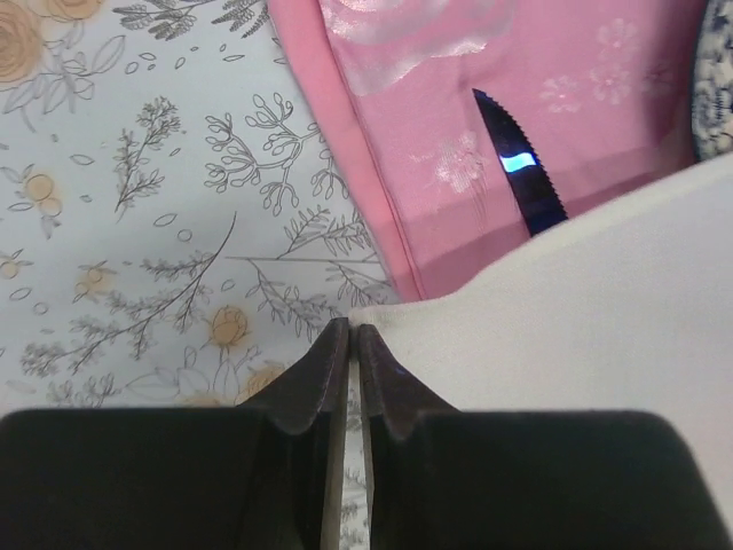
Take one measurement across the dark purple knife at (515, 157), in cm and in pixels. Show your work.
Physical size: about 1.5 cm
Endpoints: (502, 164), (532, 149)
Size in the image = sqrt((532 - 502)^2 + (164 - 149)^2) = 34 px
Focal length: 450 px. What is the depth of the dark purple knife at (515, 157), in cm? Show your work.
Distance from the camera = focal length * physical size / size in the image = 450 * 1.5 / 34 = 19.9 cm
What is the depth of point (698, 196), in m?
0.192
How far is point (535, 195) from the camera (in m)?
0.205
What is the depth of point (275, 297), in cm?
21.5
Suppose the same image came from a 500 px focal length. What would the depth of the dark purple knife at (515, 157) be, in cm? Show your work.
Distance from the camera = focal length * physical size / size in the image = 500 * 1.5 / 34 = 22.1 cm
